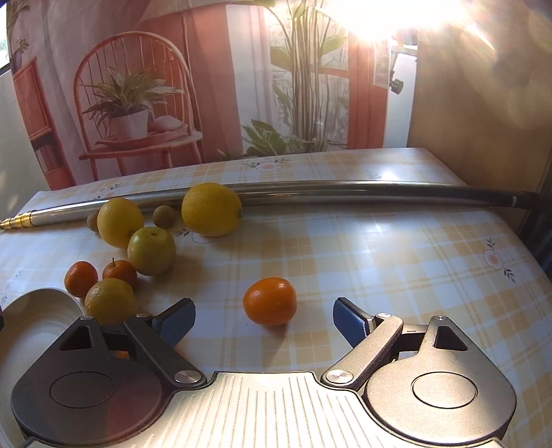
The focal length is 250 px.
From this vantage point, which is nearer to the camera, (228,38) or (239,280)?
(239,280)

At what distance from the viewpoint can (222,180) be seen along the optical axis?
369mm

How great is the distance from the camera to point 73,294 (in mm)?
204

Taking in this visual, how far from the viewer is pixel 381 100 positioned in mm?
538

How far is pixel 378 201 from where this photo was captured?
0.284 meters

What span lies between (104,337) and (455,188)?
1.247 ft

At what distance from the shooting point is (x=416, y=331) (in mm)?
79

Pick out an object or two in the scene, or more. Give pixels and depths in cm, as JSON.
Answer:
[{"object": "steel pole", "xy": [345, 193], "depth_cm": 28.3}, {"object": "sideways-lying orange", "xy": [270, 301], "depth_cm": 17.7}]

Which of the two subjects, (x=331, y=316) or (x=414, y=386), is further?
(x=331, y=316)

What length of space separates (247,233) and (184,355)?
142 millimetres

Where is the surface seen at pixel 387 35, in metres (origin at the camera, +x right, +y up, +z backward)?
(0.294, 0.491, -0.416)

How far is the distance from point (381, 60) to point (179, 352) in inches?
27.22

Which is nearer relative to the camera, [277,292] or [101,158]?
[277,292]

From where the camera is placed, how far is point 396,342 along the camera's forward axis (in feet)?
0.266

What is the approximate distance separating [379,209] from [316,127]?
419 mm

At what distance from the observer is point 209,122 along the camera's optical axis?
643 millimetres

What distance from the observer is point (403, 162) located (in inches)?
15.07

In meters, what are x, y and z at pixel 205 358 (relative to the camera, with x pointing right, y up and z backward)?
(-0.043, -0.086, -0.176)
